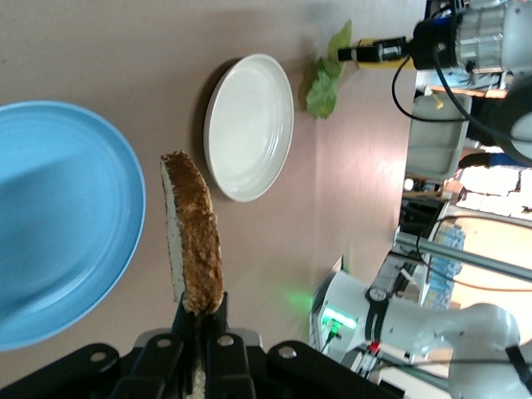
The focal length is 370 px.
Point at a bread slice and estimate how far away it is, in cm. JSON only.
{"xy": [194, 247], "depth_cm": 13.6}
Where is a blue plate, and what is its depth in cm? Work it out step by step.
Location: (32, 198)
Edges: (32, 102), (32, 342)
Apparent size = 342 - 102 = 240 px
Physical size ≈ 19.5 cm
Distance = focal length · physical size / apparent size = 370 · 19.5 / 240 = 30.1 cm
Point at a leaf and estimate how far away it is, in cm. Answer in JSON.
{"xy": [322, 97], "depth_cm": 68.7}
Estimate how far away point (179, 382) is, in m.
0.11
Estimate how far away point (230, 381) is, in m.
0.09
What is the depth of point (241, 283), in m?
0.61
